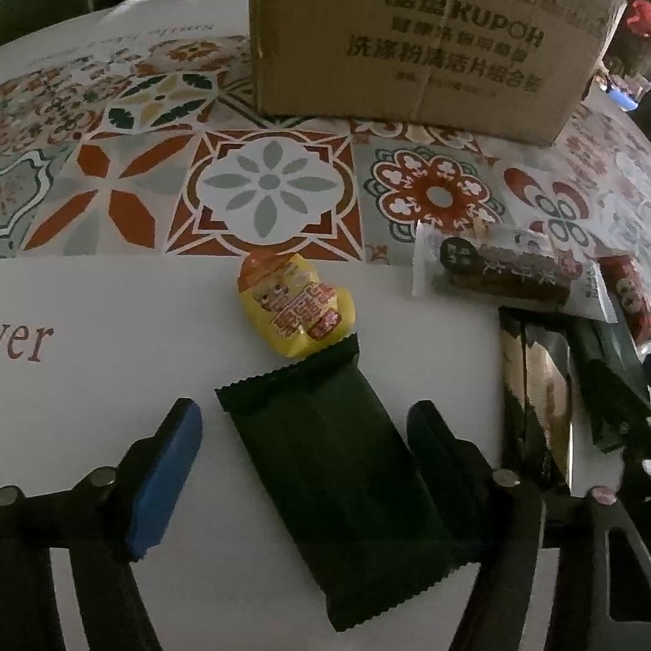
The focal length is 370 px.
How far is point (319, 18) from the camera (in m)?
0.142
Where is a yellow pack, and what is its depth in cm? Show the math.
Pixel: (300, 313)
Edges: (241, 268), (338, 339)
Size in the image = √((338 - 241)² + (339 - 268)²) = 120 px
True size ≈ 4.4 cm
Distance from the camera = focal length × true size / size in the image = 370 × 4.4 / 120 = 13.6 cm
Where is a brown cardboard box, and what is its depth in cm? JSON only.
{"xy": [435, 16], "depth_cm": 13.8}
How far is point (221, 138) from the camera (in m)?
0.195
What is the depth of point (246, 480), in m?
0.112
